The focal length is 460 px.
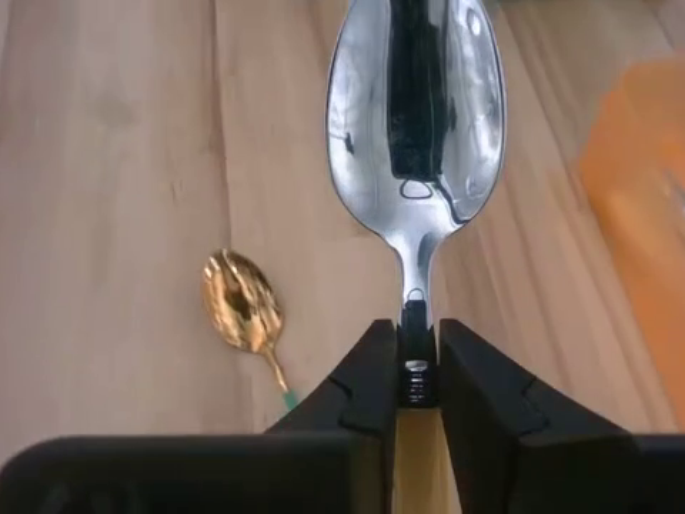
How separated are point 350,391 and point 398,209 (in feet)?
0.16

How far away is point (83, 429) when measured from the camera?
22.6 cm

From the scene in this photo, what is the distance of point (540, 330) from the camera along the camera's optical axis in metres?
0.24

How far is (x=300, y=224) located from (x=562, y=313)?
15.3 cm

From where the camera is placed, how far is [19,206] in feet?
0.90

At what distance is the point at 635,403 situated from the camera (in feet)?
0.73

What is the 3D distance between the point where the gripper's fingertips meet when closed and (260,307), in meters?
0.14

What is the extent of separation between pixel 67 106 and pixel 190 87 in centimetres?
7.5

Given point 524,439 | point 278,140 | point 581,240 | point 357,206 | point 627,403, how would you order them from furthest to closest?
point 278,140 → point 581,240 → point 627,403 → point 357,206 → point 524,439

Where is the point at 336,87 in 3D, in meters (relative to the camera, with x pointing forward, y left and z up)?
(0.106, 0.001, 0.038)

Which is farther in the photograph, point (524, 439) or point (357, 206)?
point (357, 206)

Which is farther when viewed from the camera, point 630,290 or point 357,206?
point 630,290

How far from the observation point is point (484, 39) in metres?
0.10

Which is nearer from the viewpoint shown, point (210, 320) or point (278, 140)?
point (210, 320)

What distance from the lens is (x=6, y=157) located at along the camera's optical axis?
0.938 ft

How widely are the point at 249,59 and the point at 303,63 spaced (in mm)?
36

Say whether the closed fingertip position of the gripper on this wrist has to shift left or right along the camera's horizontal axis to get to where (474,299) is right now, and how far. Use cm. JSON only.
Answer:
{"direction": "right", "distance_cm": 5.3}

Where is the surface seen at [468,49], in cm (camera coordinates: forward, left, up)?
(10.4, -2.9, 4.8)

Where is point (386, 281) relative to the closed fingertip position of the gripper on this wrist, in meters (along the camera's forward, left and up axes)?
(0.144, -0.005, 0.006)

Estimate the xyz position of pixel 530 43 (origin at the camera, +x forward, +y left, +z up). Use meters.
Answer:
(0.317, -0.133, 0.151)

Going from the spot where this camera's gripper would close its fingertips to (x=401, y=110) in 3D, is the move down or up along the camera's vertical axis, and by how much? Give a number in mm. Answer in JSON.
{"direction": "up", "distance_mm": 52}

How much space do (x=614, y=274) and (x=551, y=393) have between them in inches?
8.70

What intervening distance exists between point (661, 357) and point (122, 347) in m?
0.28

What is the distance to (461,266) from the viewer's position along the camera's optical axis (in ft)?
0.83

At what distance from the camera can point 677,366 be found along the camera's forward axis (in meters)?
0.21

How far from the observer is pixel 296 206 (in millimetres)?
270

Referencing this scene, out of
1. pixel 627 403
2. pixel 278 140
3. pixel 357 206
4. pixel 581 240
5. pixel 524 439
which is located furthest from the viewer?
pixel 278 140
